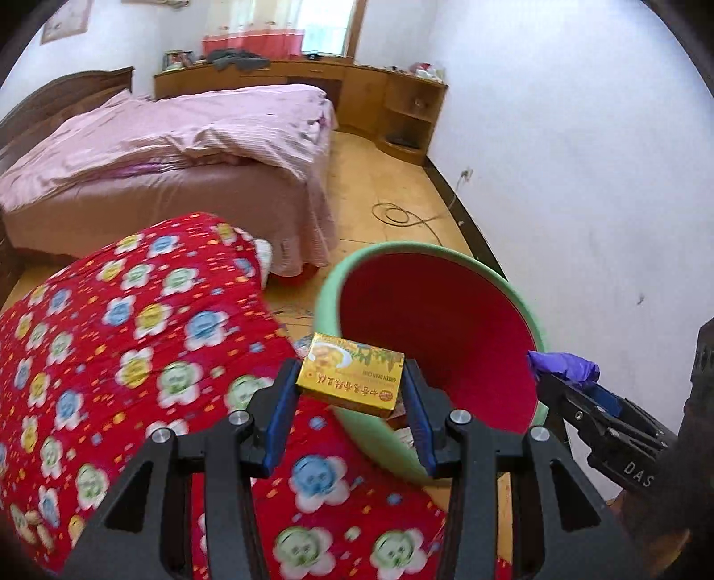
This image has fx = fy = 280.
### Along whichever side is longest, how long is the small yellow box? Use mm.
40mm

